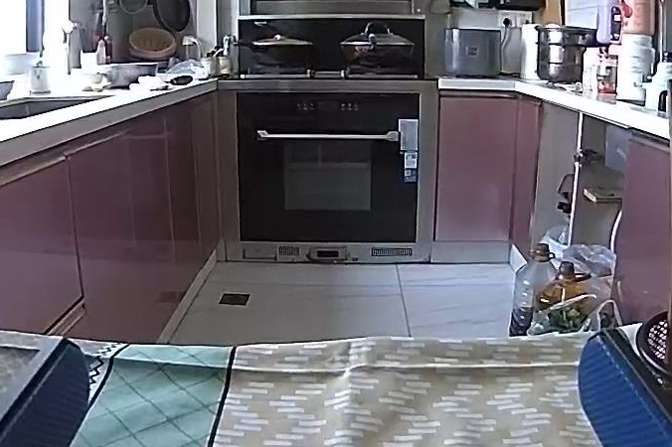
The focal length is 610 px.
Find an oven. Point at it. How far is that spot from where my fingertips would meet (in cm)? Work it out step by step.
Where the fingertips would meet: pixel (331, 325), depth ≈ 13.1 cm
Oven: pixel (328, 168), depth ≈ 256.3 cm
Ahead = object depth - fingertip depth = 256.3 - 13.1 = 243.2 cm
Right of the fingertips ≈ -1.7 cm
Down from the fingertips ≈ -2.5 cm
Distance = sqrt(ahead^2 + right^2 + down^2) = sqrt(243.2^2 + (-1.7)^2 + (-2.5)^2) = 243.2 cm
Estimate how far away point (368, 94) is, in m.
2.494
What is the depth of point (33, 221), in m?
1.005
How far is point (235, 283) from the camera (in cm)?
240.8
